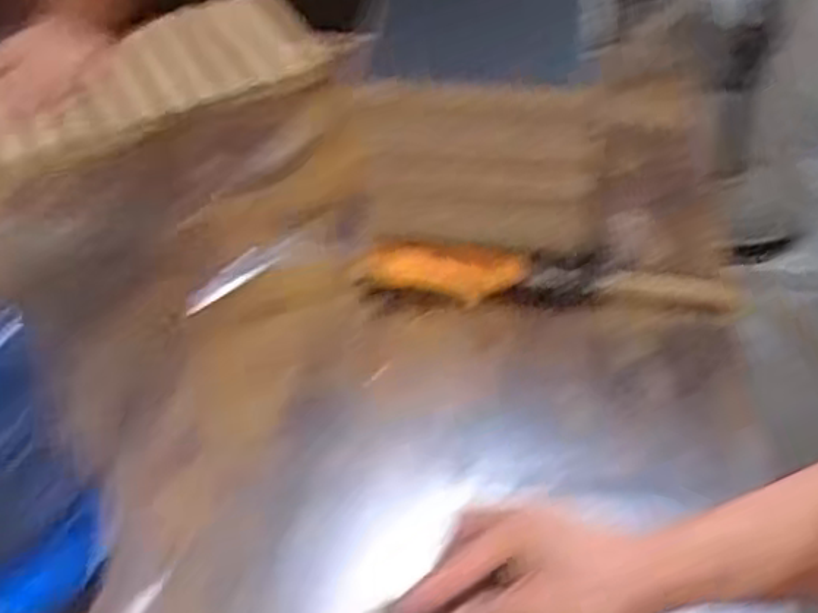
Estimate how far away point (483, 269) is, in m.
0.77
